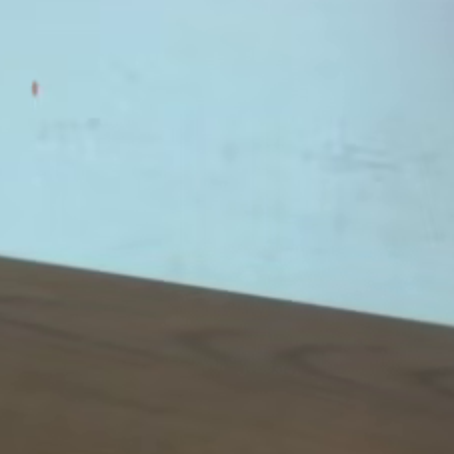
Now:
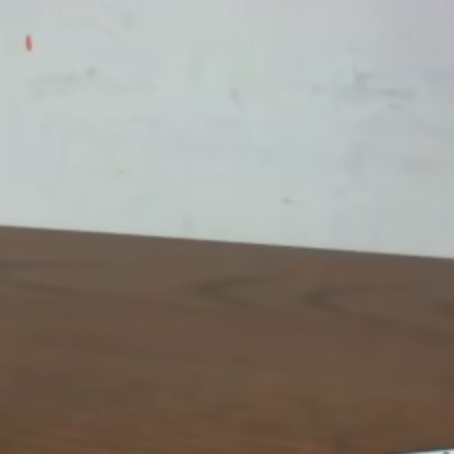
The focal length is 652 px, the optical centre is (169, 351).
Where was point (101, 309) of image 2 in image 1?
[86, 352]
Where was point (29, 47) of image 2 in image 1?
[34, 91]
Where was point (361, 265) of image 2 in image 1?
[336, 322]
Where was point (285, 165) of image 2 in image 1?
[271, 222]
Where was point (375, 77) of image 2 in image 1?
[361, 149]
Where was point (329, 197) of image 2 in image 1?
[310, 255]
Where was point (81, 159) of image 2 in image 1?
[76, 199]
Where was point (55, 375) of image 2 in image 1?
[39, 420]
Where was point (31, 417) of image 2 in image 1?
out of view
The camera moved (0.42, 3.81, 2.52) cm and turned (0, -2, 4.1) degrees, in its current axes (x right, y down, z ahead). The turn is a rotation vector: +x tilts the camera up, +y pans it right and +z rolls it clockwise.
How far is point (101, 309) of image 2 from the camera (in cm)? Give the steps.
In image 1: (86, 352)
Lens distortion: small
With the camera's turn undone = (86, 352) rotated by (0, 2, -4.1) degrees = (109, 357)
Disparity in y = 357 − 309 = 48 px
Pixels from centre = 357 − 351 = 6 px
Depth = (focal length × move down − pixels from centre × move ahead) / disparity = (652 × 3.81 − 6 × 2.52) / 48 = (2484.12 − 15.12) / 48 = 2469 / 48 = 51.4 cm
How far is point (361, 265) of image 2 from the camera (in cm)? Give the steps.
In image 1: (336, 322)
Lens distortion: small
With the camera's turn undone = (336, 322) rotated by (0, 2, -4.1) degrees = (358, 309)
Disparity in y = 309 − 265 = 44 px
Pixels from centre = 309 − 351 = -42 px
Depth = (focal length × move down − pixels from centre × move ahead) / disparity = (652 × 3.81 − (-42) × 2.52) / 44 = (2484.12 − (-105.84)) / 44 = 2589.96 / 44 = 58.9 cm
